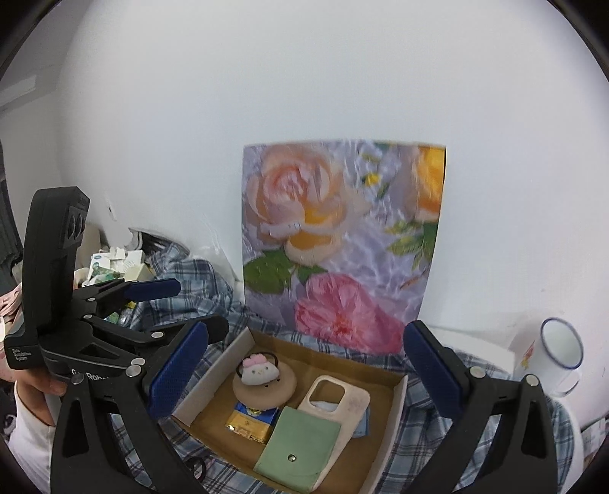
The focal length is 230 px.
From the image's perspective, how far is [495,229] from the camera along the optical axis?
9.50 inches

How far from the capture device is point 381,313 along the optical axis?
0.978ft

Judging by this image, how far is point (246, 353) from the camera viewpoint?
0.332 meters

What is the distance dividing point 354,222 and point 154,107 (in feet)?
1.784

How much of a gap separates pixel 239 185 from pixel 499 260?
17.51 inches

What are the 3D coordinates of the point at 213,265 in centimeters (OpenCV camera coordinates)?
(-19.7, 2.6, 48.6)

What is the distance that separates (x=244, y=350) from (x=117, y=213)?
0.841 m

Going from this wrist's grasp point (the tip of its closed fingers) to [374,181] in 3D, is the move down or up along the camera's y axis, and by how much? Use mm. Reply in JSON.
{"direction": "up", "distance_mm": 124}

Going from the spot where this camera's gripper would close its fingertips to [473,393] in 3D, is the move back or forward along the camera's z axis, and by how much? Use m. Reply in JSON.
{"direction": "back", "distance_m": 0.078}

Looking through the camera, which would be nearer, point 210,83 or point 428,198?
point 428,198

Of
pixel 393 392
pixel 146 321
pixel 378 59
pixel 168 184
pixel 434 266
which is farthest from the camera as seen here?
pixel 168 184

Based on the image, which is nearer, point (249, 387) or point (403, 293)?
point (249, 387)

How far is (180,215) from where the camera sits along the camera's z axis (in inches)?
20.33

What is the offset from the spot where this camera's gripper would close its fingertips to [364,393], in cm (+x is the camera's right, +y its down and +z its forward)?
(6.8, 12.5, 9.8)

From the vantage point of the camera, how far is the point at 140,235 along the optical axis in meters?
0.531

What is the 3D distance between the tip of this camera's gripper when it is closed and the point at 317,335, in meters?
0.251

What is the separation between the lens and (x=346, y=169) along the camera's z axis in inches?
10.90

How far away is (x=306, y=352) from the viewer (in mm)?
300

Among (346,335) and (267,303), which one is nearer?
(346,335)

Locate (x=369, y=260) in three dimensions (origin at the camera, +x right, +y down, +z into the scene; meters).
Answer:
(0.083, 0.009, 0.291)

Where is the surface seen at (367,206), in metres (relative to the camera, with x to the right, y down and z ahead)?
(0.078, -0.057, 0.276)

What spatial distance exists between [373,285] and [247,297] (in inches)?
9.18

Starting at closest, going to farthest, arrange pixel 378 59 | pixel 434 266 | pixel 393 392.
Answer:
pixel 378 59 → pixel 393 392 → pixel 434 266

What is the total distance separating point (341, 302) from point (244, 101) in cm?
35.1

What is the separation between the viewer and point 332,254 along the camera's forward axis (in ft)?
1.032

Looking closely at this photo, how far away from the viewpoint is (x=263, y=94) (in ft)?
0.973

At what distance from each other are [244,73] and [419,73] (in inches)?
10.43
